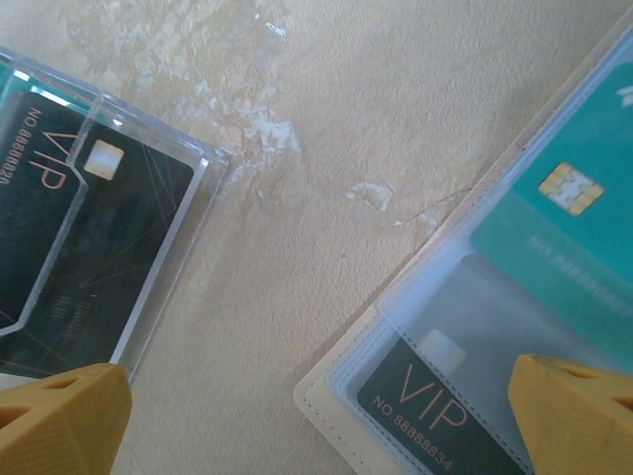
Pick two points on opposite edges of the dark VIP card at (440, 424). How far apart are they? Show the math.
True size: about 2.0 cm
Opposite edges: (410, 452), (461, 406)
Size in pixels = sqrt((461 - 410)^2 + (452 - 406)^2) = 69 px
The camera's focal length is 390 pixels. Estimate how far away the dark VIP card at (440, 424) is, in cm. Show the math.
Distance from the camera = focal length * true size / size in pixels = 390 * 2.0 / 69 = 11.3 cm
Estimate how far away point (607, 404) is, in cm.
6.7
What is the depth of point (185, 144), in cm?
13.7
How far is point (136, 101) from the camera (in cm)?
16.9
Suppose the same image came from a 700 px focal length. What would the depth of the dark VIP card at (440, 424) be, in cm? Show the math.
Distance from the camera = focal length * true size / size in pixels = 700 * 2.0 / 69 = 20.3 cm
